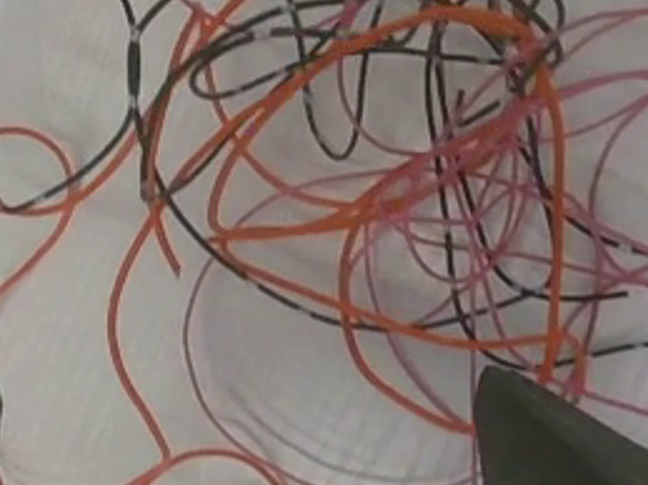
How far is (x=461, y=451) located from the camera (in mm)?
246

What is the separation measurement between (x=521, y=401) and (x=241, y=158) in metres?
0.141

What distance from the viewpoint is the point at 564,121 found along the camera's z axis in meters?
0.240

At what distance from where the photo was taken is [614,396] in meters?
0.238

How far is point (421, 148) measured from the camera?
0.247 m

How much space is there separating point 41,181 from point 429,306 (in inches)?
4.46

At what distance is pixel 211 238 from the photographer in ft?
0.852

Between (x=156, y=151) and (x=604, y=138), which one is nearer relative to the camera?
(x=604, y=138)

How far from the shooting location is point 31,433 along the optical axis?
0.896 feet

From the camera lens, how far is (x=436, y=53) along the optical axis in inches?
9.64

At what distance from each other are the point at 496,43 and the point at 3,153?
138 mm

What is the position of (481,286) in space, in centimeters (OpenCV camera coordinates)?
(3.8, 1.1, 24.4)

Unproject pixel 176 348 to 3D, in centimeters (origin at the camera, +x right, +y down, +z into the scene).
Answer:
(-4.0, 2.9, 26.3)

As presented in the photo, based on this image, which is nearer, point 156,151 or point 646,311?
point 646,311

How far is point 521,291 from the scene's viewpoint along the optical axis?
240mm

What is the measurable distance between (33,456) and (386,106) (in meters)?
0.140

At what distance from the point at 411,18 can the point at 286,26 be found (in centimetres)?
3.3

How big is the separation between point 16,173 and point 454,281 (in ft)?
0.412

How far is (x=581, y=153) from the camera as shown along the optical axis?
0.784 ft

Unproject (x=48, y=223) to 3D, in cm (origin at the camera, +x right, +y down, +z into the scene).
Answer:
(-7.8, -0.5, 27.0)
